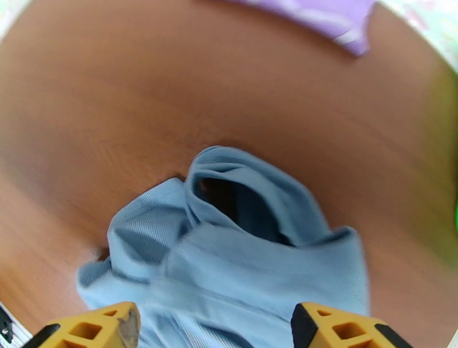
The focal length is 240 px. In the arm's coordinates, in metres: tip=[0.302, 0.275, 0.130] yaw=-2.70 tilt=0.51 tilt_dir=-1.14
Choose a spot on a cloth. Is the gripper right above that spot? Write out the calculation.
Cloth: at (212, 279)
Going straight down, the gripper lands at: (227, 271)
Gap right in the image ≈ -0.010 m
Gap up in the image ≈ -0.006 m
Image right, in the arm's axes = (cos(yaw), sin(yaw)) = (cos(-2.70), sin(-2.70)) = (-0.904, -0.427)
Image up, in the arm's axes = (-sin(yaw), cos(yaw)) = (0.427, -0.904)
Move = gap right × image right + gap up × image up = -0.010 × (-0.904, -0.427) + (-0.006) × (0.427, -0.904) = (0.006, 0.010) m
Goal = tip + move = (0.302, 0.275) + (0.006, 0.010) = (0.308, 0.285) m
Distance to move = √(0.006² + 0.010²) = 0.012 m
Lined up (within 0.02 m)? 0.012 < 0.02, so yes
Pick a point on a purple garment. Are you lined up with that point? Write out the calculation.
Purple garment: at (340, 19)
Going straight down, the gripper lands at: (227, 271)
Gap right in the image ≈ 0.125 m
Gap up in the image ≈ 0.233 m
Image right, in the arm's axes = (cos(yaw), sin(yaw)) = (cos(-2.70), sin(-2.70)) = (-0.904, -0.427)
Image up, in the arm's axes = (-sin(yaw), cos(yaw)) = (0.427, -0.904)
Move = gap right × image right + gap up × image up = 0.125 × (-0.904, -0.427) + 0.233 × (0.427, -0.904) = (-0.014, -0.264) m
Goal = tip + move = (0.302, 0.275) + (-0.014, -0.264) = (0.288, 0.011) m
Distance to move = √((-0.014)² + (-0.264)²) = 0.264 m
Lined up (within 0.02 m)? 0.264 ≥ 0.02, so no
